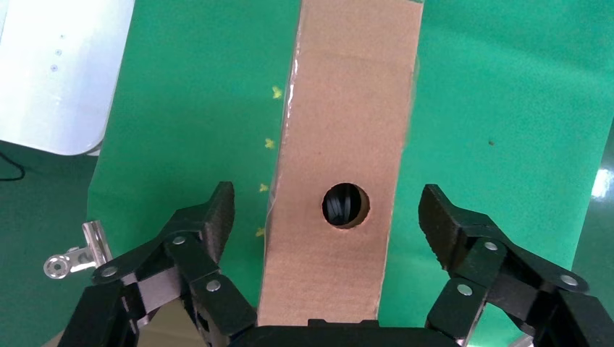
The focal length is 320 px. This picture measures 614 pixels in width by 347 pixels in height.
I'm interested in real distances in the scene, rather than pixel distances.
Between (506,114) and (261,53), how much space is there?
0.964ft

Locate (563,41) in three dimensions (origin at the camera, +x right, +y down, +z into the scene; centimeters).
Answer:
(29.8, -15.9, 36.6)

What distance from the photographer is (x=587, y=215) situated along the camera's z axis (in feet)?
1.257

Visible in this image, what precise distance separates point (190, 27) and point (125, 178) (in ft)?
0.613

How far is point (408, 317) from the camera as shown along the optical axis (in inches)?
14.87

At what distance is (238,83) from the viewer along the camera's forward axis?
0.356m

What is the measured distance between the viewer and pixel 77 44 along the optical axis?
63.0 cm

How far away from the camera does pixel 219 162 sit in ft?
1.184

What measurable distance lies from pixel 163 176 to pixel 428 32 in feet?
1.139

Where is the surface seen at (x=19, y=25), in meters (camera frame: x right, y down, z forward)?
(-0.576, -0.302, 0.626)

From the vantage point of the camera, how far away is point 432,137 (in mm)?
368

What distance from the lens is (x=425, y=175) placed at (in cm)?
36.9

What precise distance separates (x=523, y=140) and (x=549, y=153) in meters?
0.035

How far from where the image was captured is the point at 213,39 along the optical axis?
1.159 ft

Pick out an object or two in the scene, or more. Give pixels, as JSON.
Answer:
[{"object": "box", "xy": [340, 130]}]
